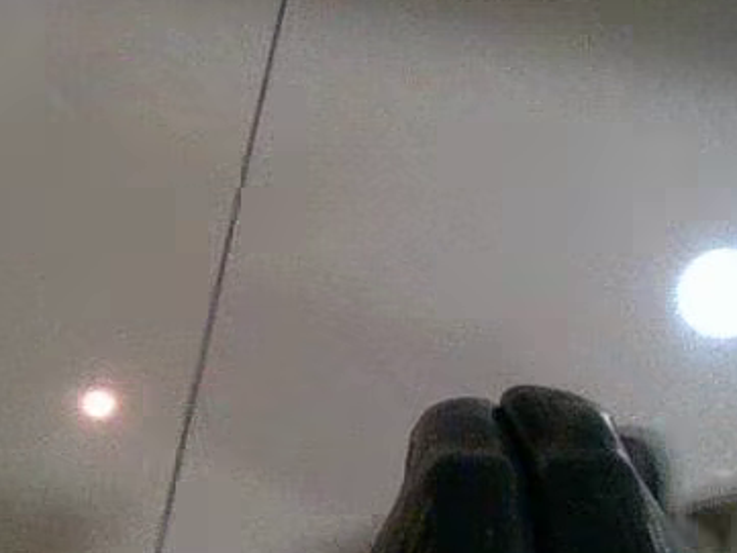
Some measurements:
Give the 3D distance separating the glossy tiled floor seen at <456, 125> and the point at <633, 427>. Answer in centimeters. 25.6 cm.
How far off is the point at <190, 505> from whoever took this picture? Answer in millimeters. 608 mm.
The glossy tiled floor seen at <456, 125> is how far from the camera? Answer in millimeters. 615 mm.
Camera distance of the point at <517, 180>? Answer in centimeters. 60.8 cm.
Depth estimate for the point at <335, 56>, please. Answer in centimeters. 62.5 cm.
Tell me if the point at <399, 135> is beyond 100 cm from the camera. No.
